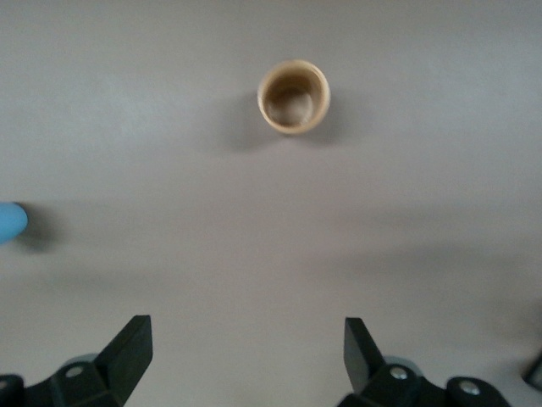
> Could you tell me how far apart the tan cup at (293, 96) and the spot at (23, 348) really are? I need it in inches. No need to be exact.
25 in
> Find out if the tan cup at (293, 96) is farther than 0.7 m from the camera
no
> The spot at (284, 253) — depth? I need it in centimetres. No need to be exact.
54 cm
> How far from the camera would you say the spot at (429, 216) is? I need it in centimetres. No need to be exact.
53 cm
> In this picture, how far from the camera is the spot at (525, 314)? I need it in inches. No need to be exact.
22 in
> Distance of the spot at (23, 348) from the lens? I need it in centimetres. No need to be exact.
58 cm
